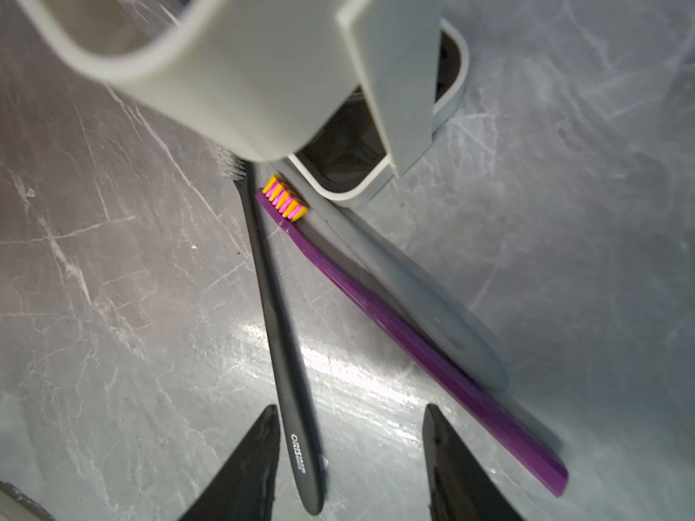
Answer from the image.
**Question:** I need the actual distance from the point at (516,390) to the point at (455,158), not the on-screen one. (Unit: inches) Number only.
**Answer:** 3.9

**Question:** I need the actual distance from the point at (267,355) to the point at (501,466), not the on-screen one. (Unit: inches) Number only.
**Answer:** 4.8

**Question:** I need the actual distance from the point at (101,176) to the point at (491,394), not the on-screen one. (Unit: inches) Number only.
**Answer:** 9.8

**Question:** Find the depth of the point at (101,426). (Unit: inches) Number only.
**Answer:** 7.6

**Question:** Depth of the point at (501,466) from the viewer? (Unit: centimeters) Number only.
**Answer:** 13.3

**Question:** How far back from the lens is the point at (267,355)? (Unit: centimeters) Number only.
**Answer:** 16.0

